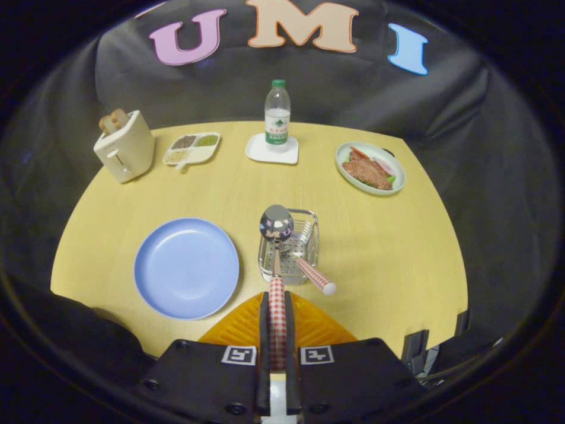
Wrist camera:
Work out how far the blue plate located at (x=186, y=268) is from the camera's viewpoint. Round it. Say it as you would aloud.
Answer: Thirty-one centimetres.
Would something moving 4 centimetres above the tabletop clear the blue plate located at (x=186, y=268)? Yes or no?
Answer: Yes.
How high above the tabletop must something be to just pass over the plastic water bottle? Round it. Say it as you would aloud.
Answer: Twenty-two centimetres.
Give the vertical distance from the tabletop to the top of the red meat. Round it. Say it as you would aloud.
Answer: Four centimetres.
